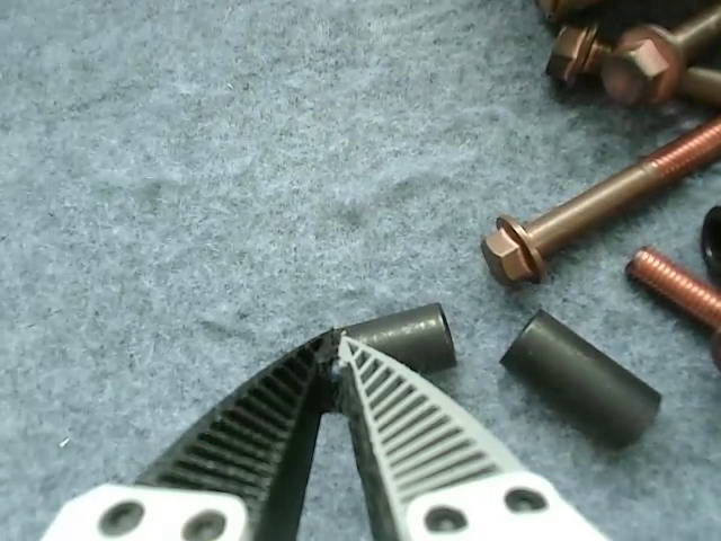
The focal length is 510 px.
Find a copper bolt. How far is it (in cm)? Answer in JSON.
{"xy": [644, 70], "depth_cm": 12.1}
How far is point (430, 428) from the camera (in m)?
0.093
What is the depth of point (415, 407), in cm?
9.9
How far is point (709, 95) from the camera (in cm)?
13.4
